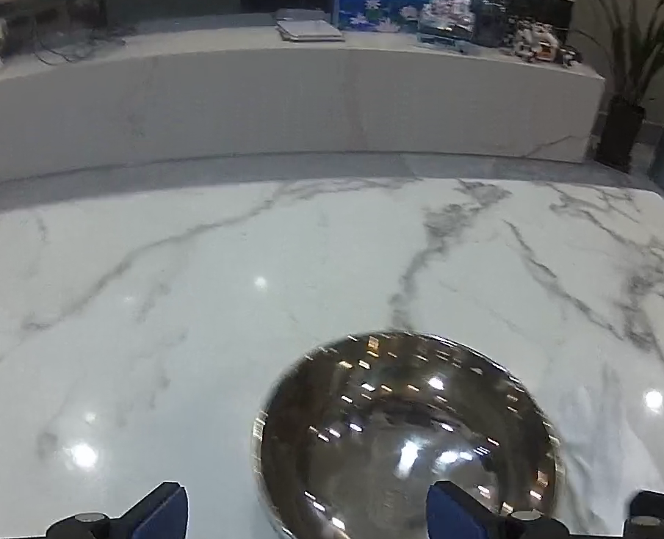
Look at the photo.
1. Say which is more distant from the camera: pixel 341,400 or pixel 491,106. Format: JSON
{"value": "pixel 491,106"}
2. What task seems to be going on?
Possibly reaching for a bowl with a gripper
3. Pixel 346,212 — depth in inches? Format: JSON
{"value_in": 18.8}
4. Check which of the white marble table at 4,351 and the steel bowl at 401,452 is farther from the camera. Format: JSON
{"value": "white marble table"}
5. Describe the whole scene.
A shiny metal bowl sits on a white marble surface with grey veins, with dark gripper parts showing at the bottom edge. Behind it is a long white counter holding a stack of papers or books and assorted small items. A plant in a dark pot stands at the right.
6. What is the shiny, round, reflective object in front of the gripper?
A metal bowl
